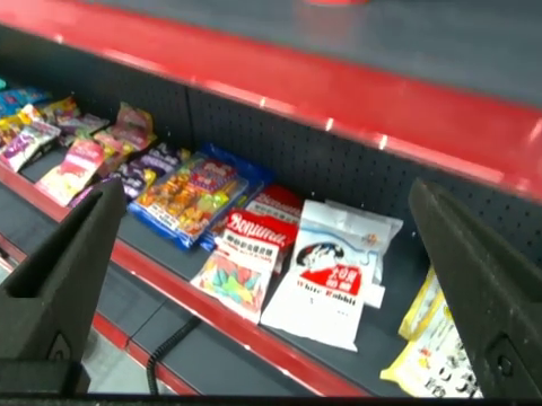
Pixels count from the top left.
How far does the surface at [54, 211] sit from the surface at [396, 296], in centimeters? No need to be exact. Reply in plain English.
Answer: In the real scene, the surface at [396, 296] and the surface at [54, 211] are separated by 67 cm, point to point.
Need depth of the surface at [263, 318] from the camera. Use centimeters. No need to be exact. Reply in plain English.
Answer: The z-distance from the camera to the surface at [263, 318] is 56 cm.
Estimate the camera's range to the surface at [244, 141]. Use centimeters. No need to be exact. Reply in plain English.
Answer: The surface at [244, 141] lies at roughly 77 cm from the camera.
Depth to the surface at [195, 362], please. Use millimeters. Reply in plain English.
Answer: The distance from the camera to the surface at [195, 362] is 912 mm.
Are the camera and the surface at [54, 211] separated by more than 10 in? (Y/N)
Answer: Y
